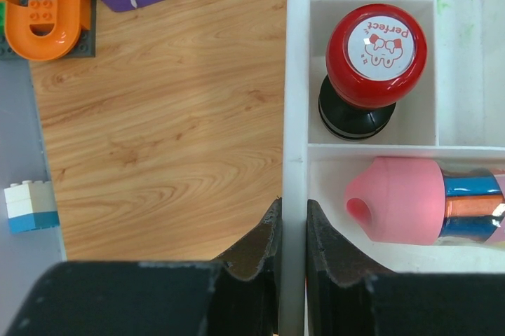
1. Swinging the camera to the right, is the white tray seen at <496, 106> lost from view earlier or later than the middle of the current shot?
later
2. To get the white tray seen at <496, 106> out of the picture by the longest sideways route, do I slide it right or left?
left
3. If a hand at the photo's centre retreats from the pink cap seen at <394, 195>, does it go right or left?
left
